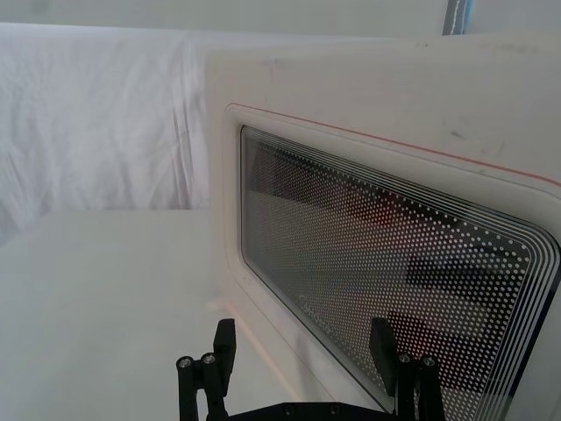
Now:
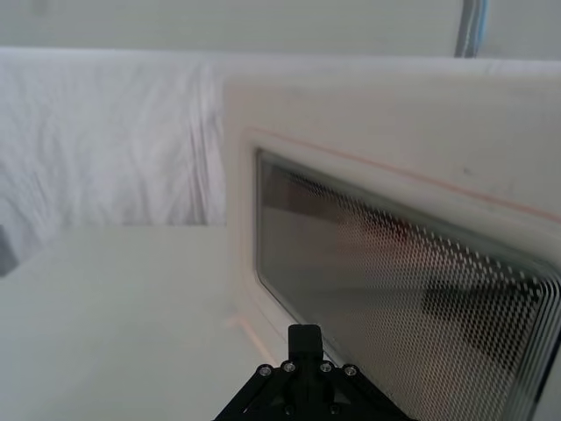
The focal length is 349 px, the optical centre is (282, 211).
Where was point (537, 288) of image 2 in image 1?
[525, 253]
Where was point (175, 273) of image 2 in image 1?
[158, 257]
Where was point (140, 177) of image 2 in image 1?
[122, 160]
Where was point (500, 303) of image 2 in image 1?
[488, 272]
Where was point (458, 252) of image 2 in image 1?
[445, 221]
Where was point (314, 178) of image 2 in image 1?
[298, 152]
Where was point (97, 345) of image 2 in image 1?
[76, 330]
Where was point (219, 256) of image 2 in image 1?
[204, 240]
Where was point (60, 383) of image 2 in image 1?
[36, 369]
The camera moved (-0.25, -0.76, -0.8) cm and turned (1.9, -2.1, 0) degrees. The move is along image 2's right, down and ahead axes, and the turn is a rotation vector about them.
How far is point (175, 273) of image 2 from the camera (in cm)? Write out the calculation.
In image 1: (158, 257)
Lens distortion: small
Without the rotation = (158, 257) rotated by (-1.9, 2.1, 0) degrees = (172, 268)
Shift in y = 268 - 273 = -5 px, too small to triangulate
Depth by eye ~ 48.9 cm
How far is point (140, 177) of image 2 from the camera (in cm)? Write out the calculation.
In image 1: (122, 160)
Lens distortion: small
Without the rotation = (122, 160) rotated by (-1.9, 2.1, 0) degrees = (138, 172)
Shift in y = 172 - 177 = -5 px, too small to triangulate
Depth by eye ~ 68.4 cm
